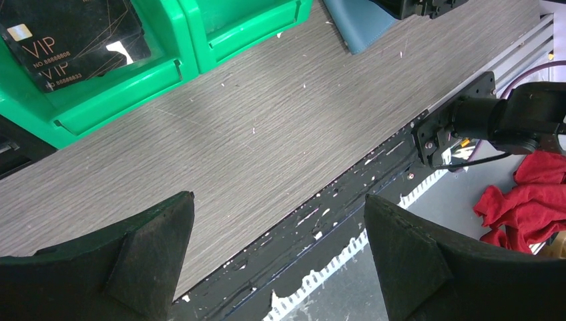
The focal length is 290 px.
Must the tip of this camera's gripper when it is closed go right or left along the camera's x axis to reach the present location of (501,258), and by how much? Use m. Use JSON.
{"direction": "right", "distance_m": 0.048}

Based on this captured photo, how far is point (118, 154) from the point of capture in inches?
10.06

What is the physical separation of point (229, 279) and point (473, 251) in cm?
31.4

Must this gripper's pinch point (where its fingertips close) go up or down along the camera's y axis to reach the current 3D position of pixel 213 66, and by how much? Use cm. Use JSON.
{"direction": "up", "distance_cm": 9.8}

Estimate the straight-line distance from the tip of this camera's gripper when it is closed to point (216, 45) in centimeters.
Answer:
14.7

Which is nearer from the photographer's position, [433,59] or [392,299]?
[392,299]

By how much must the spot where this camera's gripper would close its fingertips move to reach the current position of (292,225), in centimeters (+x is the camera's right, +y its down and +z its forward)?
(1.4, 6.1, 21.5)

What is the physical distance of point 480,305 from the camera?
0.204ft

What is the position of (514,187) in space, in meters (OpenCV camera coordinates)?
(0.482, 0.052, 0.594)

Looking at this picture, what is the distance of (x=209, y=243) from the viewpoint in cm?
31.7

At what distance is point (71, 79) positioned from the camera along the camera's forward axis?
0.727 ft

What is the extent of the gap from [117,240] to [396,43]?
0.40 metres

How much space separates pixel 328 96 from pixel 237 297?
0.27m

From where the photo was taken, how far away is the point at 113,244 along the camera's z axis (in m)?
0.08

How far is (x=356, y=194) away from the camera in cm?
40.7

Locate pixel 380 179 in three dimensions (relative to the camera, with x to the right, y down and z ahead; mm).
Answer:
(142, 25, 421)

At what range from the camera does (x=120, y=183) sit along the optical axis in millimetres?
261

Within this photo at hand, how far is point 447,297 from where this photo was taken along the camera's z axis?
0.07 m

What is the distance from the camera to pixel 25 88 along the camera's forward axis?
19.0 cm

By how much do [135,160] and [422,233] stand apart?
9.87 inches

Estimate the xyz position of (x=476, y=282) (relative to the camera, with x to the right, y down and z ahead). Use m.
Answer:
(0.043, 0.026, 0.063)

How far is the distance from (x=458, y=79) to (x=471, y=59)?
40 millimetres

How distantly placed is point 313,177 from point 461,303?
29.5 cm

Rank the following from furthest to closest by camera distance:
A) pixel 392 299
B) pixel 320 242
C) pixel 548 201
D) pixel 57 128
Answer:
1. pixel 548 201
2. pixel 320 242
3. pixel 57 128
4. pixel 392 299

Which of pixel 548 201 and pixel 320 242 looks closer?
pixel 320 242

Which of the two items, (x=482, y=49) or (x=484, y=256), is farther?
(x=482, y=49)

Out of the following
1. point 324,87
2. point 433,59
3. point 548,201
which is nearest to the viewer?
point 324,87
